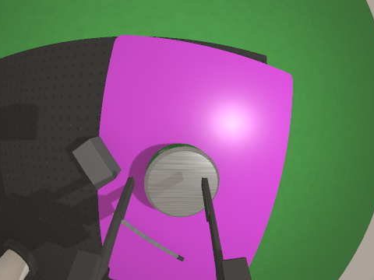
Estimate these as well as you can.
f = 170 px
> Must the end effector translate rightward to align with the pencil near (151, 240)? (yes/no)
No
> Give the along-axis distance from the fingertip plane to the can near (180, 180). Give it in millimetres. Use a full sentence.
To be level with the can near (180, 180), the gripper must still advance 21 mm.
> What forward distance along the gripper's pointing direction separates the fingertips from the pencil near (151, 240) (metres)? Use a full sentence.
Ignoring sideways offset, the pencil near (151, 240) is ahead of the fingertips along the gripper's pointing direction by 0.009 m.
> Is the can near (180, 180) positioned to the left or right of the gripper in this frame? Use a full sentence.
With the gripper as reference, the can near (180, 180) sits to the right.
